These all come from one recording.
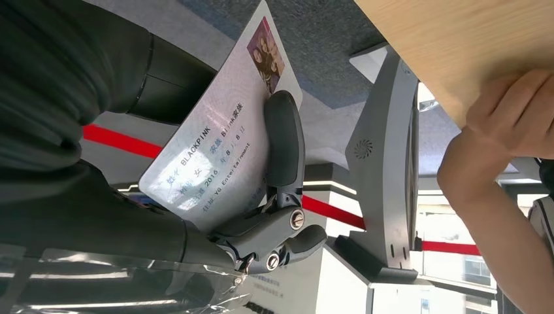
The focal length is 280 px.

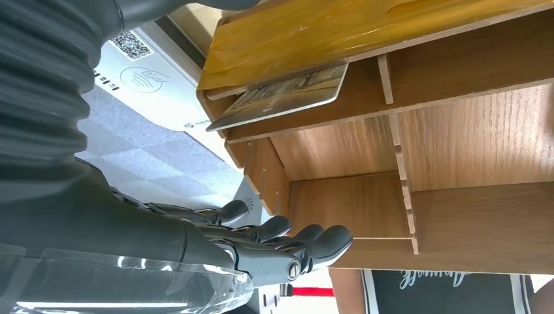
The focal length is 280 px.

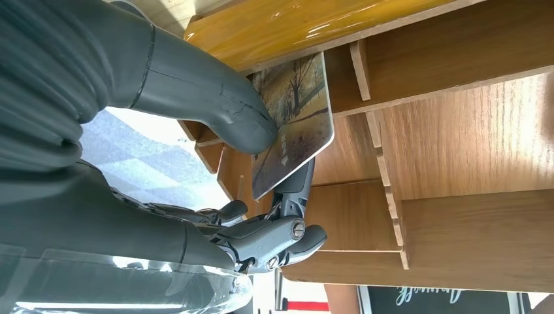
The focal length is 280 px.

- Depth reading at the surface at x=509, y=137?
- about 15.6 cm
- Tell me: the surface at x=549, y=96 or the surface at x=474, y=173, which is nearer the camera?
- the surface at x=549, y=96
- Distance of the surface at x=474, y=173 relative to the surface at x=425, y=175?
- about 2.8 cm
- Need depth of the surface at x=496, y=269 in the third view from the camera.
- about 16.1 cm
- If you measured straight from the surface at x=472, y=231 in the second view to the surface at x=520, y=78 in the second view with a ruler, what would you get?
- about 12.0 cm
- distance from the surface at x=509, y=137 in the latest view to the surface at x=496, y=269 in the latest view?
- about 7.6 cm
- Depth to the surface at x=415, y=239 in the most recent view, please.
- about 18.7 cm
